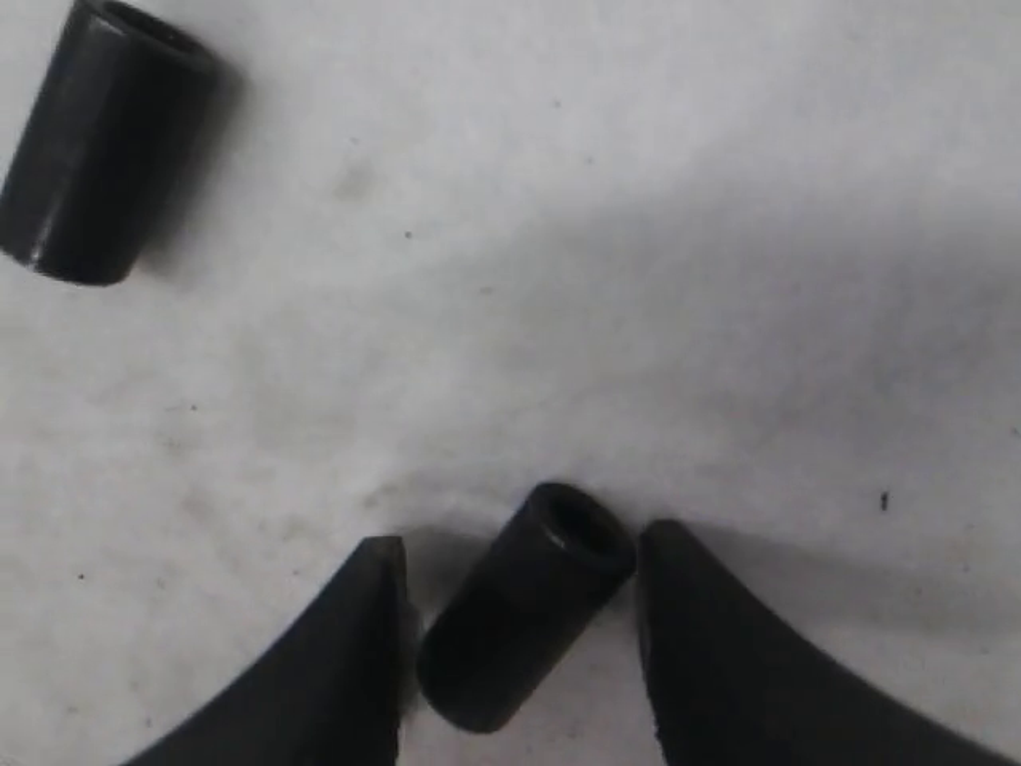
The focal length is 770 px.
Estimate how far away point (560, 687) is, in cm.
12.7
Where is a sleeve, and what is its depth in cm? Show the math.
Pixel: (525, 613)
Edges: (434, 707), (604, 506)
Size in pixels = sqrt((604 - 434)^2 + (707 - 506)^2) = 263 px
True size ≈ 3.9 cm
Distance = focal length * true size / size in pixels = 770 * 3.9 / 263 = 11.4 cm
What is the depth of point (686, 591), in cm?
9.4
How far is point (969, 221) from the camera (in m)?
0.098
